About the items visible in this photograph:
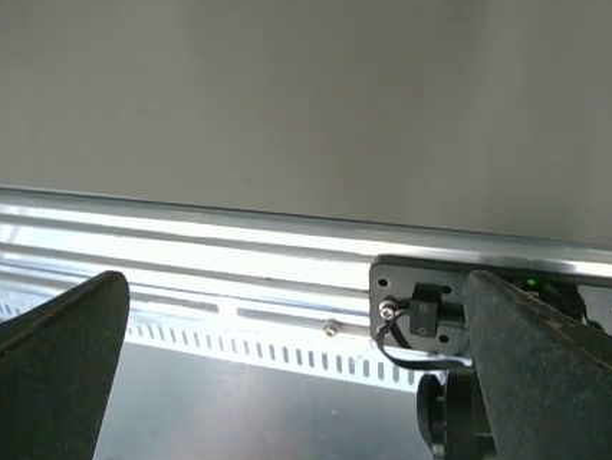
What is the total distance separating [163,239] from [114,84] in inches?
4.68

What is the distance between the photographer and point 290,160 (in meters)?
0.353

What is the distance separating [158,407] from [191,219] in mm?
220

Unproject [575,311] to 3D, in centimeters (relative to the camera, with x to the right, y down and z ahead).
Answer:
(15.7, 4.7, 32.7)

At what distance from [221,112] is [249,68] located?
0.118 ft

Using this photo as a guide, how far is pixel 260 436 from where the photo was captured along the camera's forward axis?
502 millimetres

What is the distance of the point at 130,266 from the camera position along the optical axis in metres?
0.446

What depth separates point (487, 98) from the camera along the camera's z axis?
297mm

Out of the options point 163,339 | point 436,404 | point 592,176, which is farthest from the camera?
point 163,339

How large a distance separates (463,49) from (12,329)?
10.05 inches

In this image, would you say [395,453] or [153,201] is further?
[395,453]

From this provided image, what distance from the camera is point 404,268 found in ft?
1.183

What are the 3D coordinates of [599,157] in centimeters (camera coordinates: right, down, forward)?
(15.6, -3.9, 29.5)

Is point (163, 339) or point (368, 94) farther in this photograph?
point (163, 339)

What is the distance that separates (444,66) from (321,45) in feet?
0.225

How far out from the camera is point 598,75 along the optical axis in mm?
274

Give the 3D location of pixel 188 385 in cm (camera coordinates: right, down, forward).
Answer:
(-10.3, 13.6, 49.8)

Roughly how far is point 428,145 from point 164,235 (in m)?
0.207

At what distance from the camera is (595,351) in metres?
0.092

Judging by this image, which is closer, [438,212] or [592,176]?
[592,176]

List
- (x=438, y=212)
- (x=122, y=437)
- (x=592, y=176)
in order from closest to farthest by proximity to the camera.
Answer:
(x=592, y=176) < (x=438, y=212) < (x=122, y=437)

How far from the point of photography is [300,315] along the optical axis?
16.36 inches

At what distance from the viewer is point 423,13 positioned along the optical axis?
283mm
